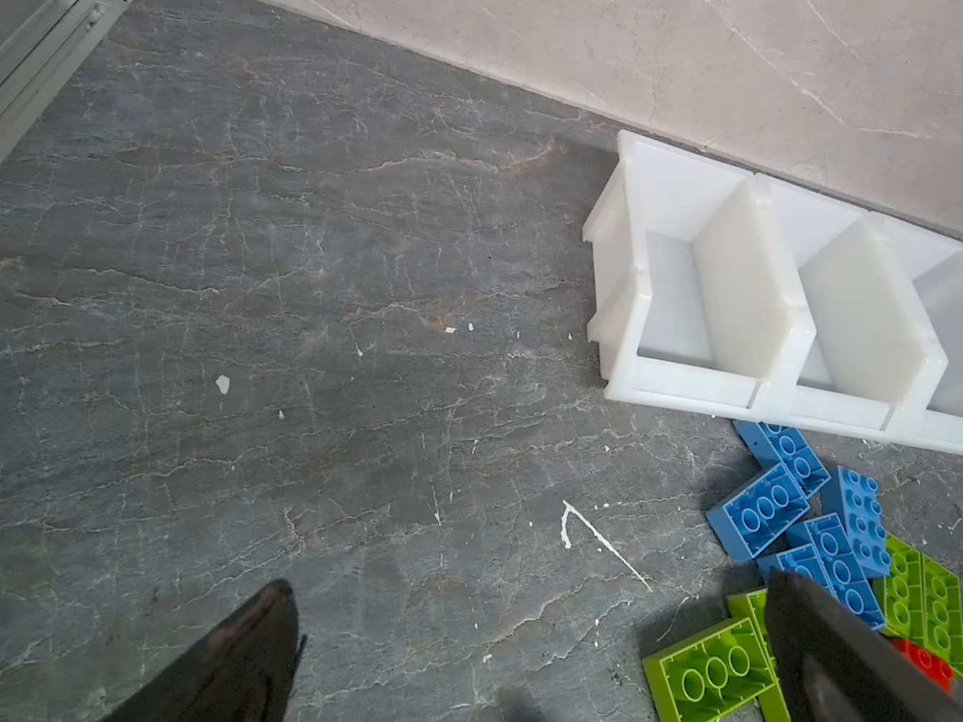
Closer to the gripper's fingertips: the green lego at pixel <706, 674> or the blue brick at pixel <759, 512>?
1) the green lego
2) the blue brick
1

Image-space vertical direction of the green lego at pixel <706, 674> relative to the blue lego at pixel <850, 491>: up or down?
1) up
2) down
2

What sideways direction in this view does the blue lego at pixel <850, 491> need to be moved for it to be in line with the gripper?
1) right
2) left
2

Would advancing the gripper 9.7 centimetres along its pointing direction leave the fingertips short of the point level with the blue lego at pixel <850, 491>?
1) No
2) Yes
2

